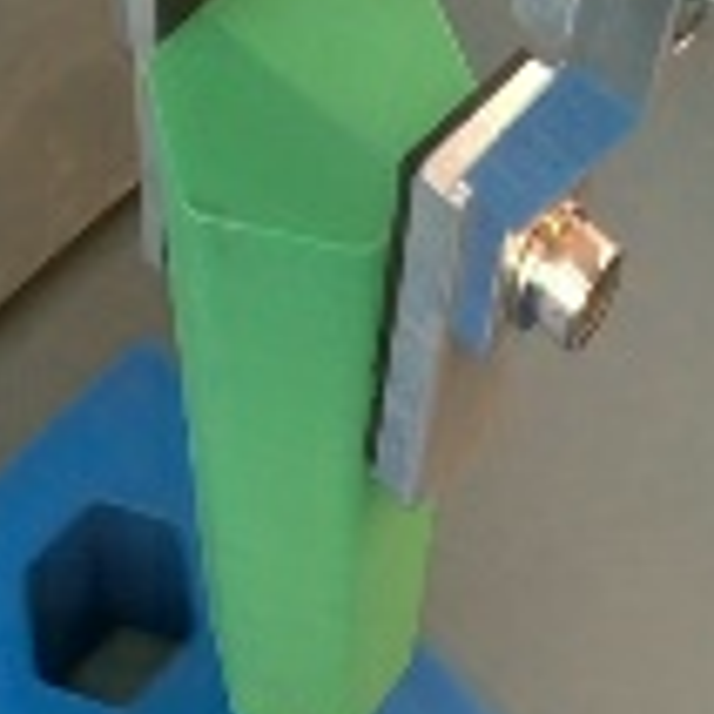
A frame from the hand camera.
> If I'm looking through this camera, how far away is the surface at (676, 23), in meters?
That's 0.103 meters.
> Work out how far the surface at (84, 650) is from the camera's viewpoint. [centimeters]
28.5 centimeters, roughly.
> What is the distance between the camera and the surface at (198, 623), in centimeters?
It's about 24.5 centimeters away.
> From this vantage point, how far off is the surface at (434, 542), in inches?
It's 12.5 inches away.
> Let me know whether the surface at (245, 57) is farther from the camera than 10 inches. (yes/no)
no
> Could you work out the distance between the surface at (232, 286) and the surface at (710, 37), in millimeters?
About 360 millimeters apart.
